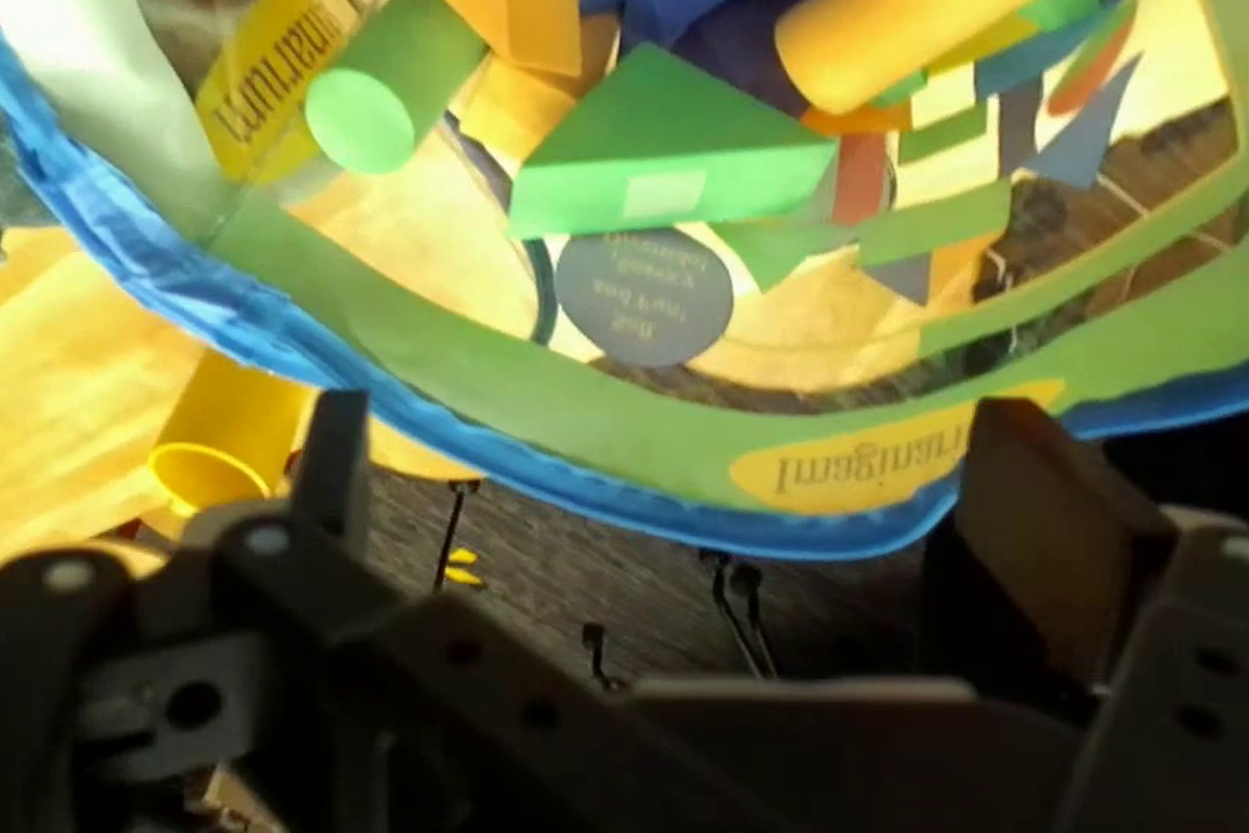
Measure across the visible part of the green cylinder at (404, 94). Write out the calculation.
Real size ≈ 3.9 cm
Edges: (347, 43), (436, 123)
Size in the image = √((436 - 347)² + (123 - 43)²) = 120 px
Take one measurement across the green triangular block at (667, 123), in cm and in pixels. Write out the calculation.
Real size ≈ 6.0 cm
Edges: (661, 49), (676, 223)
Size in the image = √((676 - 661)² + (223 - 49)²) = 175 px
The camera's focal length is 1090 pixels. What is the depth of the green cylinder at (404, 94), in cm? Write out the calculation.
Distance from the camera = focal length · real size / size in the image = 1090 · 3.9 / 120 = 35.4 cm
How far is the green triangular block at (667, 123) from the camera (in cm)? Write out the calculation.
Distance from the camera = focal length · real size / size in the image = 1090 · 6.0 / 175 = 37.4 cm
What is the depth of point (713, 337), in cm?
36.1
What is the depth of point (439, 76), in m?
0.359
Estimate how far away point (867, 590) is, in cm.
281.7
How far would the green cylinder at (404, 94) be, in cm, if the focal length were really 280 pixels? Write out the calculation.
Distance from the camera = focal length · real size / size in the image = 280 · 3.9 / 120 = 9.1 cm
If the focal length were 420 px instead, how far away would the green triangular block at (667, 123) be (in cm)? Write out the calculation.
Distance from the camera = focal length · real size / size in the image = 420 · 6.0 / 175 = 14.4 cm
